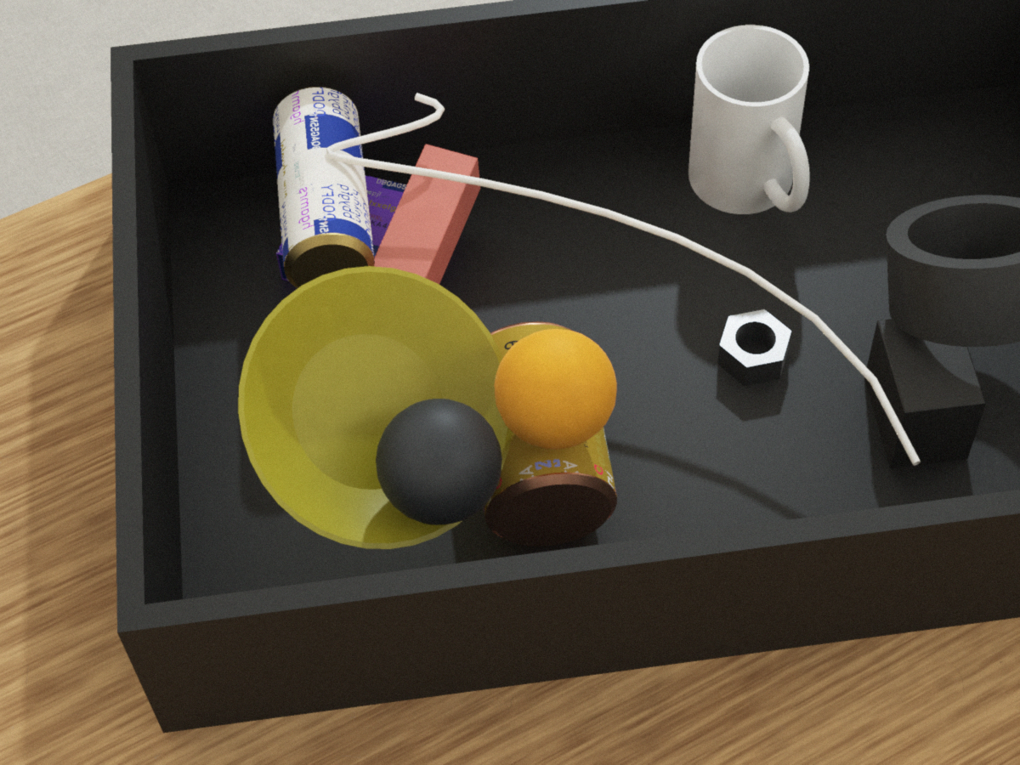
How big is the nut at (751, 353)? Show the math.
Actual size ≈ 4.8 cm
Endpoints: (743, 384), (764, 310)
Size in pixels = √((764 − 743)² + (384 − 310)²) = 77 px
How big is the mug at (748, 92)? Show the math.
Actual size ≈ 11.9 cm
Endpoints: (748, 25), (748, 213)
Size in pixels = 213 − 25 = 188 px
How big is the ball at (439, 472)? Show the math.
Actual size ≈ 6.5 cm
Endpoints: (439, 399), (439, 524)
Size in pixels = 524 − 399 = 125 px
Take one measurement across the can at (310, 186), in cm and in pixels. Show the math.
Actual size ≈ 5.2 cm
Endpoints: (278, 190), (365, 180)
Size in pixels = √((365 − 278)² + (190 − 180)²) = 88 px
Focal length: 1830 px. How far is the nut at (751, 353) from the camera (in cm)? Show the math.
Depth = focal length × actual size ÷ size in pixels = 1830 × 4.8 ÷ 77 = 114.1 cm
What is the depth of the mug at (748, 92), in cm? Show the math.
Depth = focal length × actual size ÷ size in pixels = 1830 × 11.9 ÷ 188 = 115.8 cm
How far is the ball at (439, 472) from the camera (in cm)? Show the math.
Depth = focal length × actual size ÷ size in pixels = 1830 × 6.5 ÷ 125 = 95.2 cm
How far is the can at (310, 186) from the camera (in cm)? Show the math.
Depth = focal length × actual size ÷ size in pixels = 1830 × 5.2 ÷ 88 = 108.1 cm
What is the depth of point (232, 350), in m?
1.13
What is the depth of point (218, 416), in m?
1.10
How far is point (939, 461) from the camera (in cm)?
106.7
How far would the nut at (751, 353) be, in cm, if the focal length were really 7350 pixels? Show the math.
Depth = focal length × actual size ÷ size in pixels = 7350 × 4.8 ÷ 77 = 458.2 cm
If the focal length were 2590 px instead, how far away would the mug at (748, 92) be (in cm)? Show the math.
Depth = focal length × actual size ÷ size in pixels = 2590 × 11.9 ÷ 188 = 163.9 cm
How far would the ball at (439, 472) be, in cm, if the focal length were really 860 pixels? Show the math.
Depth = focal length × actual size ÷ size in pixels = 860 × 6.5 ÷ 125 = 44.7 cm
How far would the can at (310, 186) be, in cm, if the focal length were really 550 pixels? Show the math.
Depth = focal length × actual size ÷ size in pixels = 550 × 5.2 ÷ 88 = 32.5 cm
